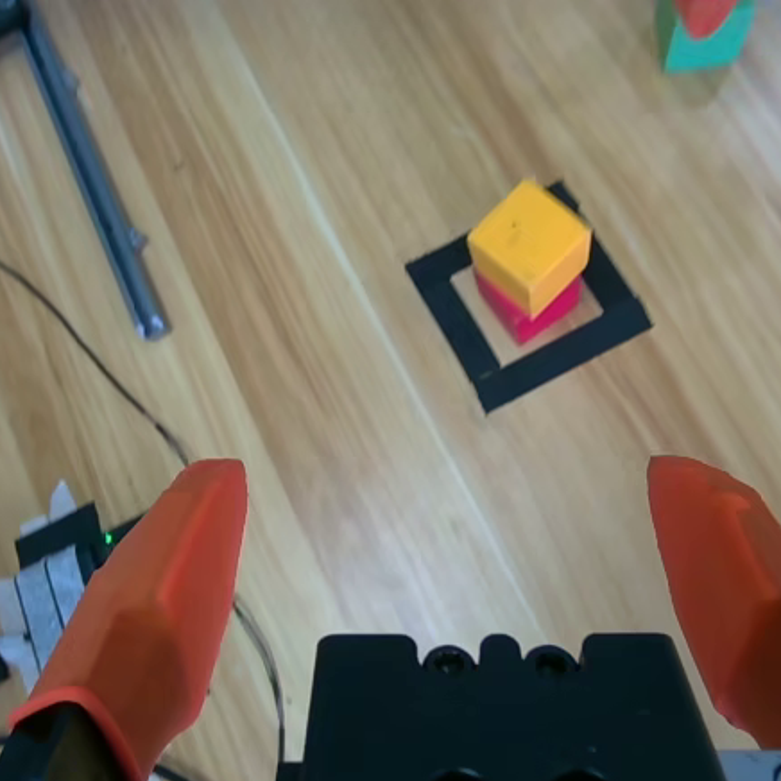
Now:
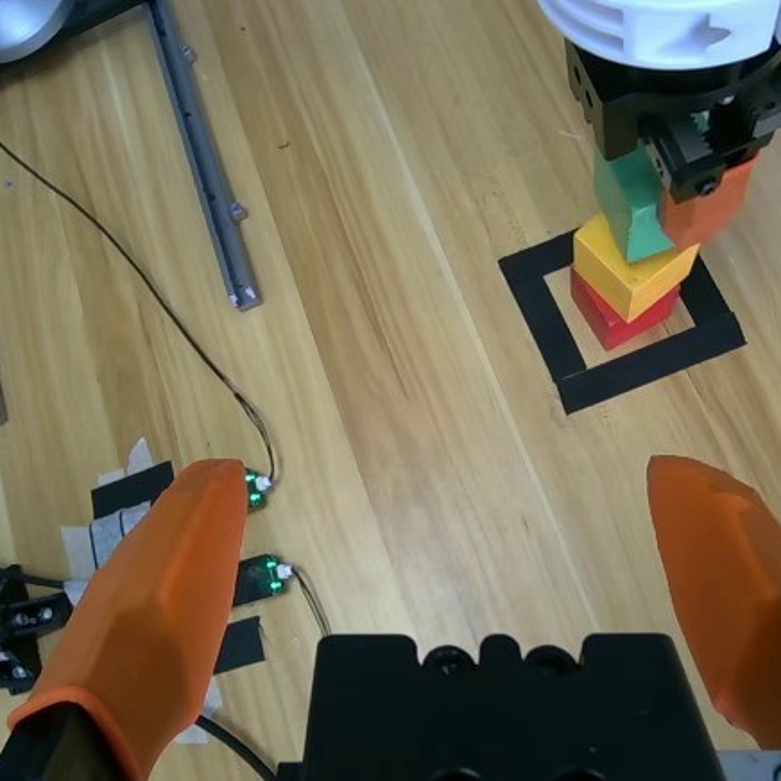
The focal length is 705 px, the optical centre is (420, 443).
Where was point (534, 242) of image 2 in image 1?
[439, 244]
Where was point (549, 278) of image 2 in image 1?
[455, 279]
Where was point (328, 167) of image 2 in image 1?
[225, 186]
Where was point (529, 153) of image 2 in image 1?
[425, 154]
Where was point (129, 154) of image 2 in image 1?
[20, 189]
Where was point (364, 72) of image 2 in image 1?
[252, 85]
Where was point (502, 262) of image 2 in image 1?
[409, 267]
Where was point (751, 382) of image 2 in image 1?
[662, 364]
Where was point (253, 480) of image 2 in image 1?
hidden
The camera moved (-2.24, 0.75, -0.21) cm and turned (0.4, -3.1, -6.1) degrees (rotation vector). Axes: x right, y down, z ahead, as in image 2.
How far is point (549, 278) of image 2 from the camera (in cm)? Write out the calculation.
Match in image 1: (455, 279)
Lens distortion: small
Corrected for the turn = (455, 279) rotated by (-0.4, 3.1, 6.1) degrees = (510, 290)
Shift in x = 510 - 549 = -39 px
Pixels from centre = 510 - 420 = 90 px
Depth = (focal length * move right - pixels from centre * move ahead) / shift = (705 * (-2.24) - 90 * (-0.21)) / (-39) = (-1579.2 - (-18.9)) / (-39) = -1560.3 / (-39) = 40.0 cm
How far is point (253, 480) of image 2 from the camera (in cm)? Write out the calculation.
Match in image 1: hidden, so can't triangulate
Estimated depth ≈ 40.2 cm
